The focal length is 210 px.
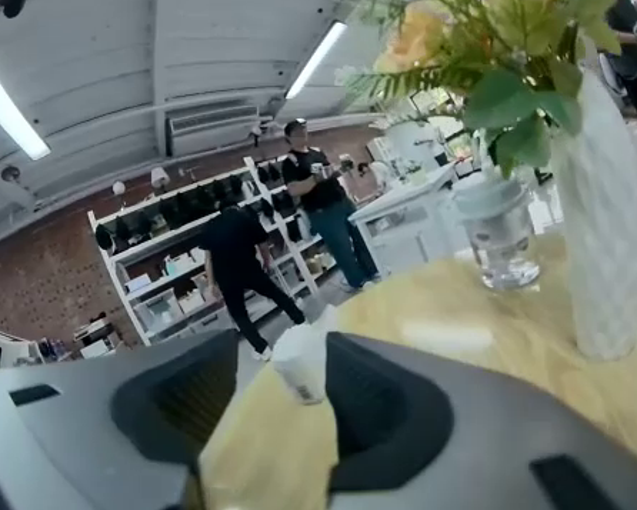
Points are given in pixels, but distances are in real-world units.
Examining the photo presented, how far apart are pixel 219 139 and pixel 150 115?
1067 mm

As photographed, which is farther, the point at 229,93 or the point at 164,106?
the point at 229,93

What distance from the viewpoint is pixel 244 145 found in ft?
10.04

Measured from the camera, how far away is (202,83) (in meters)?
1.76

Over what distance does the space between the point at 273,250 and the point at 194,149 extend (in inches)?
74.55

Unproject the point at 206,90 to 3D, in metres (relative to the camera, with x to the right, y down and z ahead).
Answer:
(-1.318, -1.997, 1.911)

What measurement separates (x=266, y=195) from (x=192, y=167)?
1260 mm

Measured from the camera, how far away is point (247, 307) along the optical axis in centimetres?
237.6

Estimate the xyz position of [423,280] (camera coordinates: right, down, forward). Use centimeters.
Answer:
(20.8, 5.3, 41.7)

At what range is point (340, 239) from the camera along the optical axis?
2078 mm

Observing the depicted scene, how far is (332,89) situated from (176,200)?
3396 mm

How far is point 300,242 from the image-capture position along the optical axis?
9.586 feet

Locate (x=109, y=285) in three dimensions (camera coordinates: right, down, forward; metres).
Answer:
(-2.519, 0.465, 1.897)

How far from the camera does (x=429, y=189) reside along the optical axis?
40.94 inches

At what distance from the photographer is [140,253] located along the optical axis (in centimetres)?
186.6

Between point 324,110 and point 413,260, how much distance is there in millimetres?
3702

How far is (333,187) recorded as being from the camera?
1.92m

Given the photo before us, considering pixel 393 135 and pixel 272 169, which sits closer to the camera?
pixel 272 169

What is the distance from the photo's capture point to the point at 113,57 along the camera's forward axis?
0.81 metres

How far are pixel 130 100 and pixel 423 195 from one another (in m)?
2.81

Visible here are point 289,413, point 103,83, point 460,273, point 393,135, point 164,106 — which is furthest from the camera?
point 393,135

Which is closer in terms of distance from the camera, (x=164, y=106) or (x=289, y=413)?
(x=289, y=413)

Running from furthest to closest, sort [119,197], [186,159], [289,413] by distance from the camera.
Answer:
[186,159]
[119,197]
[289,413]
